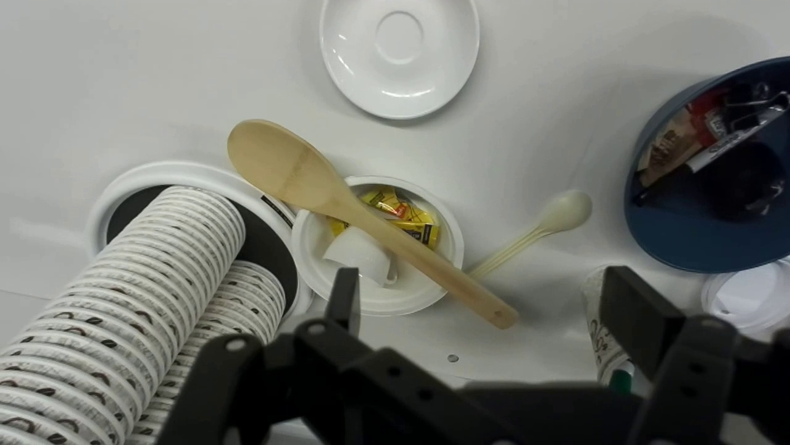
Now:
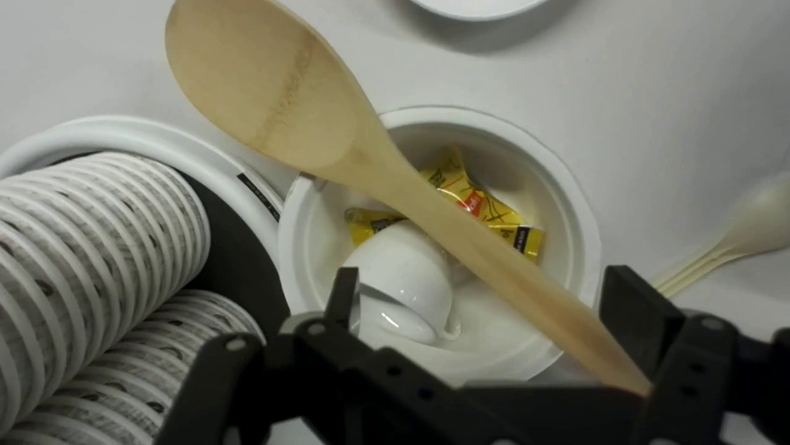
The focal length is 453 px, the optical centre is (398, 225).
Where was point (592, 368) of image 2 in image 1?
[460, 299]
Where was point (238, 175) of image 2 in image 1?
[261, 197]
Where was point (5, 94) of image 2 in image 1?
[93, 139]
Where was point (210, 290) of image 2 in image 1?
[247, 260]
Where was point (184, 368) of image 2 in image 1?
[246, 309]
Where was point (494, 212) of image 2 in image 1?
[413, 214]
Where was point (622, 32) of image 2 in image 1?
[481, 118]
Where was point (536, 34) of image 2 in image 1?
[433, 117]
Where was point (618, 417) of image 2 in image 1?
on the gripper
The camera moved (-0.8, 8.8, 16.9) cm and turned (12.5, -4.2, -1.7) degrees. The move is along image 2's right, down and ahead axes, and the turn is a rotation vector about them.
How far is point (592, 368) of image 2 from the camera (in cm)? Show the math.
Match in image 1: (460, 299)
Lens distortion: small
Corrected for the turn = (460, 299) rotated by (-12.5, 4.2, 1.7) degrees = (496, 410)
Parallax in x = 496 - 592 = -96 px
Pixels from centre = 496 - 398 = 98 px
Depth = (focal length * move right - pixels from centre * move ahead) / parallax = (453 * (-0.8) - 98 * 16.9) / (-96) = (-362.4 - 1656.2) / (-96) = -2018.6 / (-96) = 21.0 cm
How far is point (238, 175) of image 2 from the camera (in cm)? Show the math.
Match in image 1: (261, 197)
Lens distortion: small
Corrected for the turn = (261, 197) rotated by (-12.5, 4.2, 1.7) degrees = (295, 293)
Parallax in y = 293 - 175 = 118 px
Pixels from centre = 293 - 225 = 68 px
Depth = (focal length * move down - pixels from centre * move ahead) / parallax = (453 * 8.8 - 68 * 16.9) / 118 = (3986.4 - 1149.2) / 118 = 2837.2 / 118 = 24.0 cm
